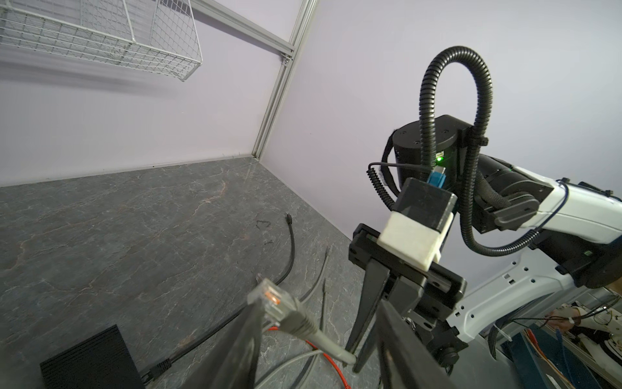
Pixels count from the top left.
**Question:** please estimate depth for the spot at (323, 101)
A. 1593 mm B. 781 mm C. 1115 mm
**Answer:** B. 781 mm

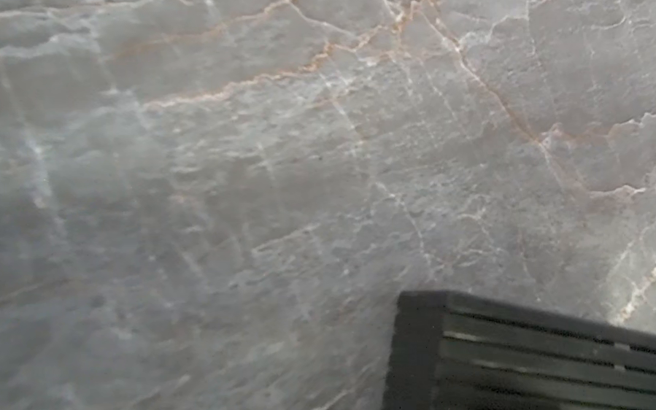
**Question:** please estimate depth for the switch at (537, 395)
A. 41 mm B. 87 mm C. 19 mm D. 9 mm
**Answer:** B. 87 mm

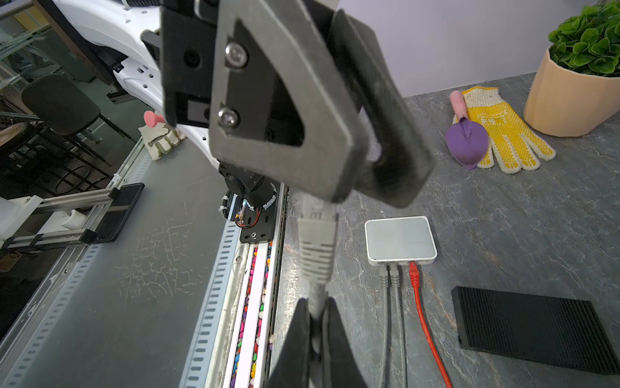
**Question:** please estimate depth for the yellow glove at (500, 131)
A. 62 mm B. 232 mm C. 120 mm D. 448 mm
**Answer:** D. 448 mm

